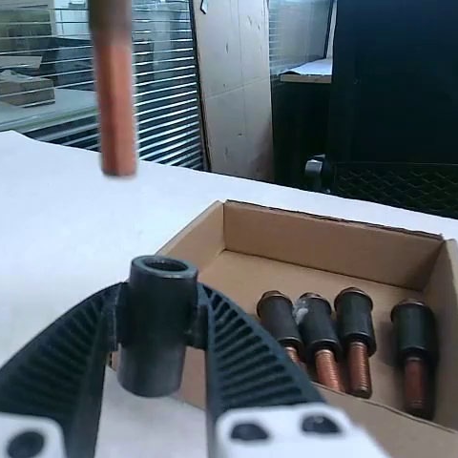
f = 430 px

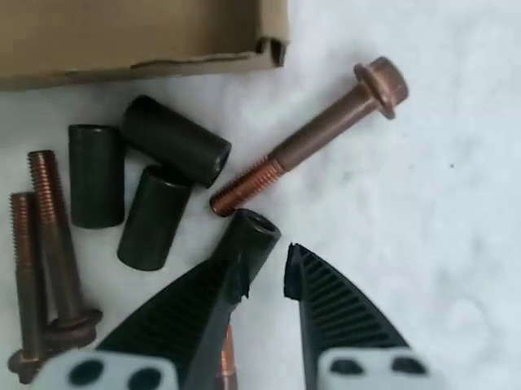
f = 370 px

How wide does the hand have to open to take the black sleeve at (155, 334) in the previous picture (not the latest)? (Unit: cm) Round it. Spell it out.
two centimetres
